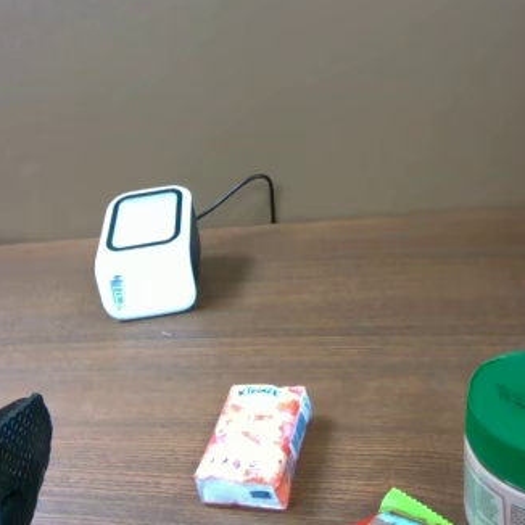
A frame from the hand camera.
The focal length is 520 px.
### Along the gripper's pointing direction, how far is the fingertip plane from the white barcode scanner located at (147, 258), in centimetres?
It's 35.0 centimetres.

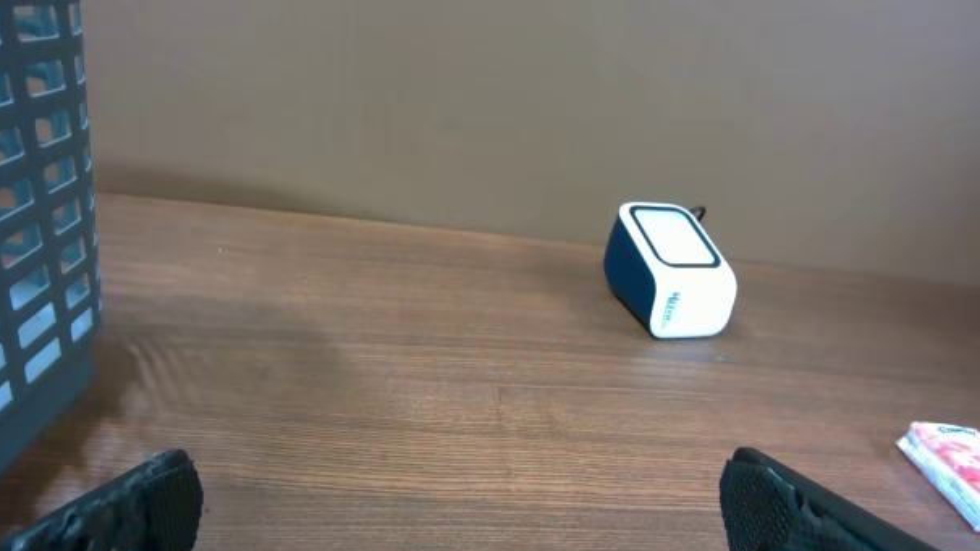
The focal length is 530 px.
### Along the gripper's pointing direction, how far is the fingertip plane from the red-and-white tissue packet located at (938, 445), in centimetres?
It's 20.9 centimetres.

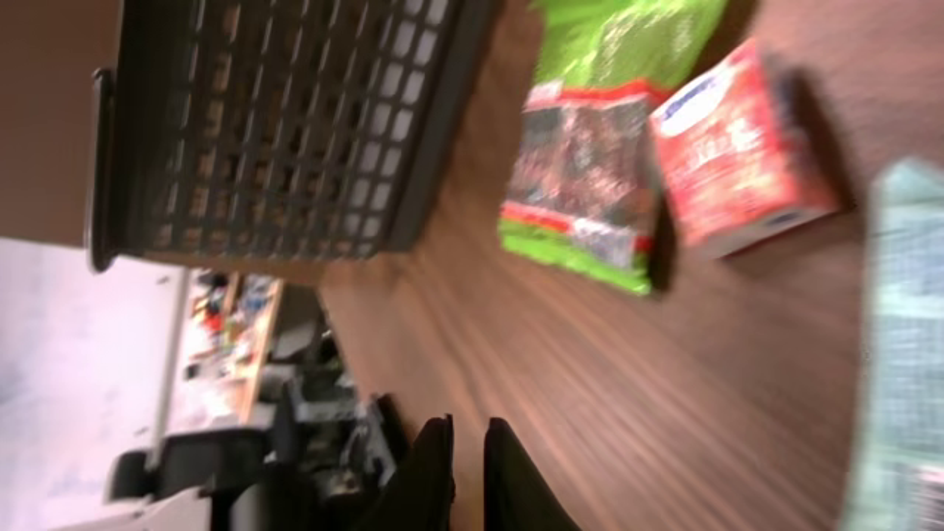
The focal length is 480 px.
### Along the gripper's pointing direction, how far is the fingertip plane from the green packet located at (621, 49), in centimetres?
It's 20.5 centimetres.

